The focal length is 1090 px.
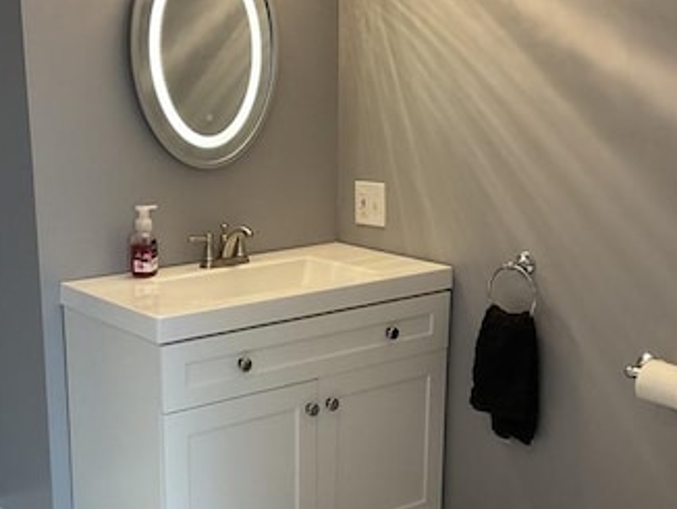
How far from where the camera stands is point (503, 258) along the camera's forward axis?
2672mm

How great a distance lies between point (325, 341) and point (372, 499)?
481mm

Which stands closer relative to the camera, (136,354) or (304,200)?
(136,354)

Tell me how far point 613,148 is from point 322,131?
0.94 metres

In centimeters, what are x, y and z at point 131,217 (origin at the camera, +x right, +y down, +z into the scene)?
(-52, -9, 271)

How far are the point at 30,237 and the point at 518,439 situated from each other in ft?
4.21

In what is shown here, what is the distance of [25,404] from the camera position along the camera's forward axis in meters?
2.75

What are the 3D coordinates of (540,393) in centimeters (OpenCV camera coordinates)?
(48, 33, 263)

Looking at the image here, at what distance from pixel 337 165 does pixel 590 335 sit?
0.95 metres

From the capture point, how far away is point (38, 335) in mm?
2620

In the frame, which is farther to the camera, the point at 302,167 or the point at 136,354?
the point at 302,167

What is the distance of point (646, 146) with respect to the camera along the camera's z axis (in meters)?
2.34

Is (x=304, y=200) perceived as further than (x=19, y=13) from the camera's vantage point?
Yes

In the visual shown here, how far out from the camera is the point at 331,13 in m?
3.04

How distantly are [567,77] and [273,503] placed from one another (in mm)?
1178

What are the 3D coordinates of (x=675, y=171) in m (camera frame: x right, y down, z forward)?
(0.69, -0.17, 2.29)

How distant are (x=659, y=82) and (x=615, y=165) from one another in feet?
0.65

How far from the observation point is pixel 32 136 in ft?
8.24

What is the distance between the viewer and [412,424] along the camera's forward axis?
2811 millimetres

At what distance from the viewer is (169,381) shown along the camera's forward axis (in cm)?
230

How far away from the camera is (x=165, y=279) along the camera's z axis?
106 inches
